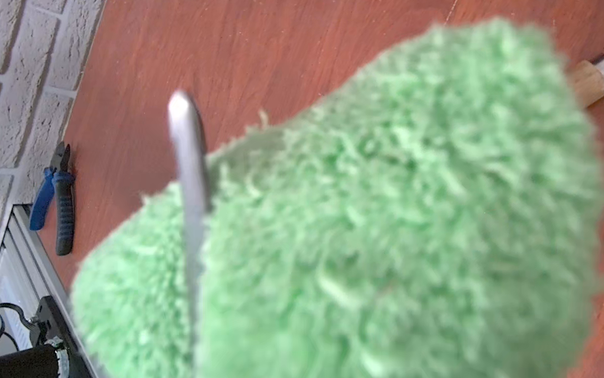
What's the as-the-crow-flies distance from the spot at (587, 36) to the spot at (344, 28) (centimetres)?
16.8 cm

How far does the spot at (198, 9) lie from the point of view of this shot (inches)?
15.5 in

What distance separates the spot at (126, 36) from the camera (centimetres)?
49.2 cm

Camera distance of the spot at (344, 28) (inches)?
10.5 in

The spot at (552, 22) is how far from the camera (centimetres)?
17.2 cm

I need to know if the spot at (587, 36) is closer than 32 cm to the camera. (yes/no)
yes

